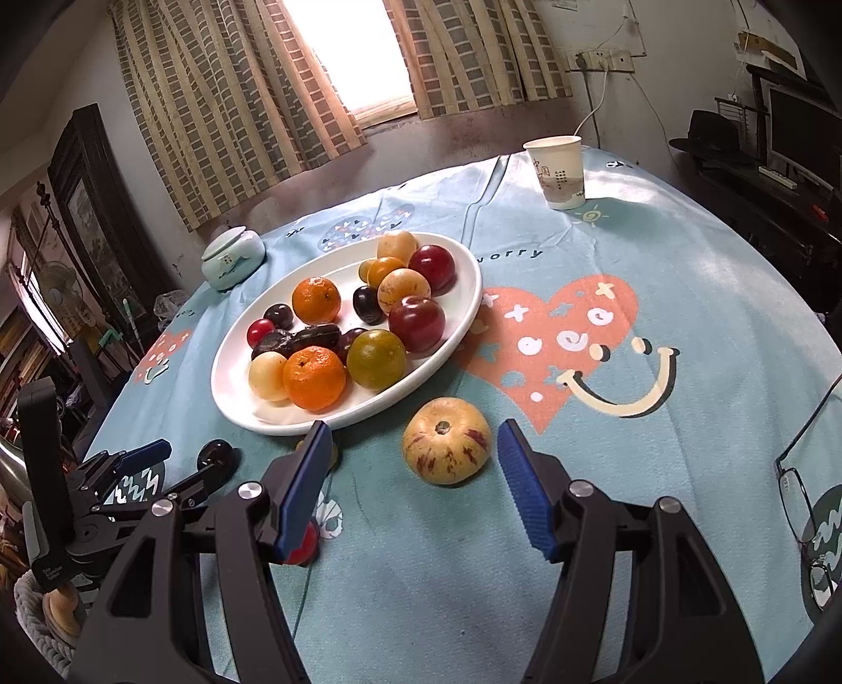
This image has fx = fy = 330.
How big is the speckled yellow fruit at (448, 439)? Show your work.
Actual size ≈ 4.4 cm
Opposite edges: (420, 477), (474, 407)
Size in pixels = √((474 - 420)² + (477 - 407)²) = 88 px
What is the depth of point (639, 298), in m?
0.197
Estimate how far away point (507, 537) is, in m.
0.128
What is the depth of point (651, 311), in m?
0.185
